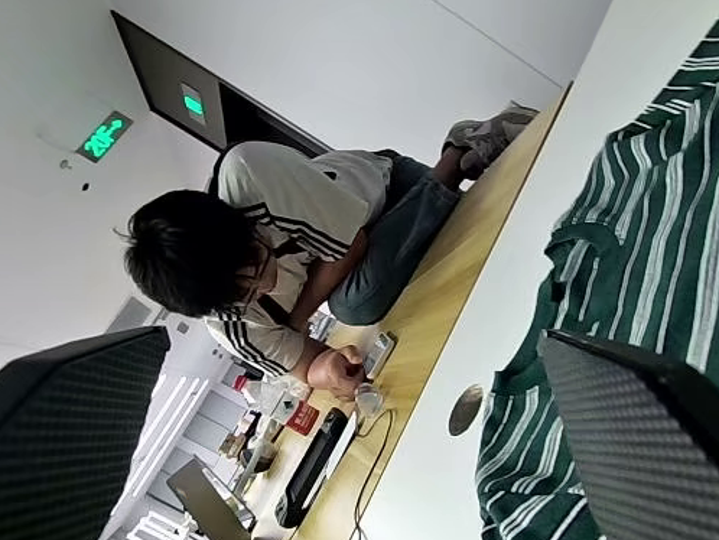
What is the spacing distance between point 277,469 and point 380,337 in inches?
22.54

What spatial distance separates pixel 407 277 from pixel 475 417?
669mm

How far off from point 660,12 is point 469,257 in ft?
1.116

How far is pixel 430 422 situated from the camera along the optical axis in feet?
1.357

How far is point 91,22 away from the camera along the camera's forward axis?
2530 mm

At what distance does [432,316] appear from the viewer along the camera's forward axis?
642 mm

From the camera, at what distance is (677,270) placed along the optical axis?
0.230 m

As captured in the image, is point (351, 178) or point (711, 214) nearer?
point (711, 214)

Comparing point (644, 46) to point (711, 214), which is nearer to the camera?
point (711, 214)

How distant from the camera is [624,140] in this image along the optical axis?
0.384 metres

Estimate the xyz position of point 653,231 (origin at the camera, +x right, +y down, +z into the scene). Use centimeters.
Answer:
(18.1, -2.3, 27.3)

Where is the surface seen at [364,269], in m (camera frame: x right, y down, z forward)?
(0.012, 0.000, 1.007)

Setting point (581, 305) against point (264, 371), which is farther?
point (264, 371)

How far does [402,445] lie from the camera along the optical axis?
44.4 centimetres

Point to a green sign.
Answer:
[101, 135]

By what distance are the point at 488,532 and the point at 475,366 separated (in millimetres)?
176

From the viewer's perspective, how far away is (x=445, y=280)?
70.2 cm

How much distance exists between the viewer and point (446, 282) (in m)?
0.686
